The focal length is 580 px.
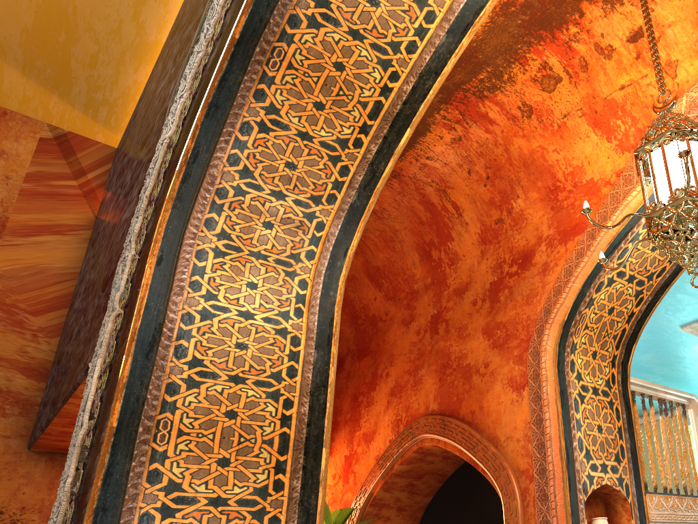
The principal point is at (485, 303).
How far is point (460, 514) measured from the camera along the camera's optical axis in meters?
6.69

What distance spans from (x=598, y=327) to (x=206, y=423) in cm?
351

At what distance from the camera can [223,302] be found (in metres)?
3.32

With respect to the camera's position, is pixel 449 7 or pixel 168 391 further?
pixel 449 7

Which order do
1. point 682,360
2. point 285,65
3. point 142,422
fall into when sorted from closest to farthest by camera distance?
point 142,422, point 285,65, point 682,360

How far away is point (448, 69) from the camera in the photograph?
11.6 feet

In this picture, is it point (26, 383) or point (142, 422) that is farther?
point (26, 383)

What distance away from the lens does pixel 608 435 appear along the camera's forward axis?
5277 millimetres

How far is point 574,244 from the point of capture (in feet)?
17.3

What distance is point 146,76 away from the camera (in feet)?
22.1

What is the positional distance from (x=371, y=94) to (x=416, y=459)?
4.25m

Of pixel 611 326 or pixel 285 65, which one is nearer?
pixel 285 65

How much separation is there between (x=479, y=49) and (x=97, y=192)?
18.1ft

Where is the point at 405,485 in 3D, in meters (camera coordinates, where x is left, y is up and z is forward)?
(0.94, -2.12, 6.78)

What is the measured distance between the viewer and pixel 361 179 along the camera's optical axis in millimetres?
3733

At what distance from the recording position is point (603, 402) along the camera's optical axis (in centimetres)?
540

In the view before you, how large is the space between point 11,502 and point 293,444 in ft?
14.7

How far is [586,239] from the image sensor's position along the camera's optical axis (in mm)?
5152

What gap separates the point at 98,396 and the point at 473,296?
369cm

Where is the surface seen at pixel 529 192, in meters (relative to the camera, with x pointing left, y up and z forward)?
(-0.38, 1.08, 5.65)

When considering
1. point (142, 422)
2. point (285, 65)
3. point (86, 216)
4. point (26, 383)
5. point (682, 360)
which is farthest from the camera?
point (682, 360)

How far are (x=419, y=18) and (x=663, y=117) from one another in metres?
1.54

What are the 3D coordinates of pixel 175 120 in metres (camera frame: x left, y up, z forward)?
(1.69, 0.98, 3.11)
